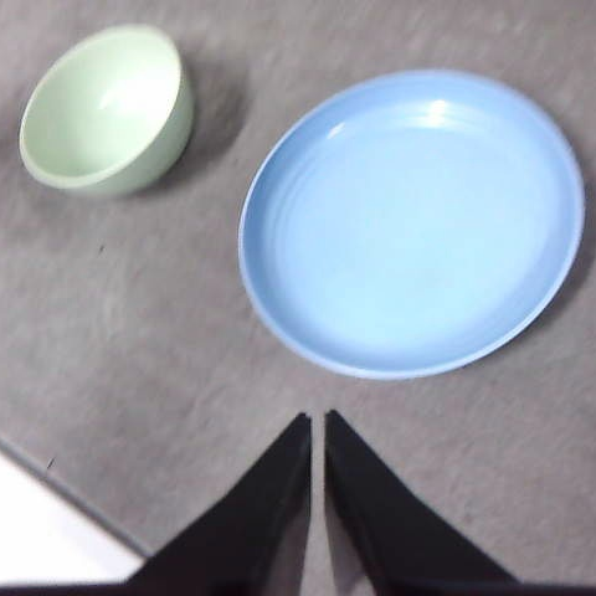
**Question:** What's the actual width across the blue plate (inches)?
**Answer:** Approximately 7.9 inches

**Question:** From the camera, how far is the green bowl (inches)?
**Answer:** Approximately 18.2 inches

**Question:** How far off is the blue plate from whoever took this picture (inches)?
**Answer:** Approximately 13.7 inches

